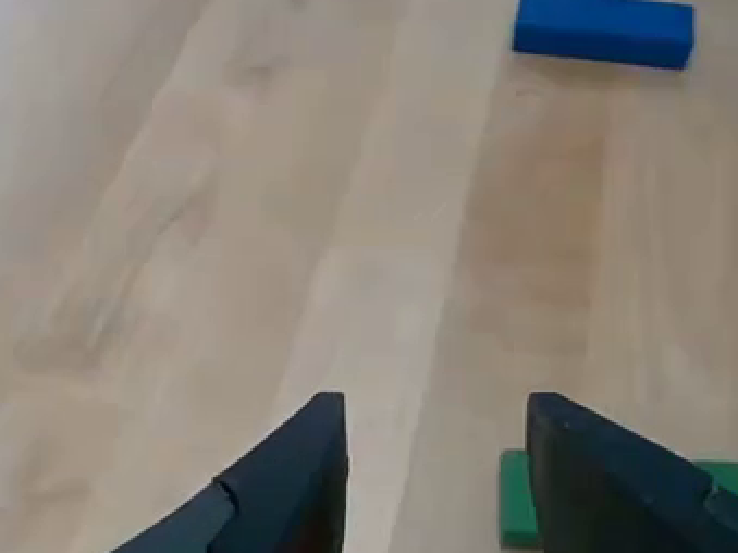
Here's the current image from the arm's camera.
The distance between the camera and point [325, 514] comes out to 0.084 m.
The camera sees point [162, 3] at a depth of 0.343 m.
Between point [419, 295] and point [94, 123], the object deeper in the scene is point [94, 123].
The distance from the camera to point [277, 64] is 0.313 m.
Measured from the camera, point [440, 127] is 0.285 m away.
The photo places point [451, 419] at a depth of 0.217 m.
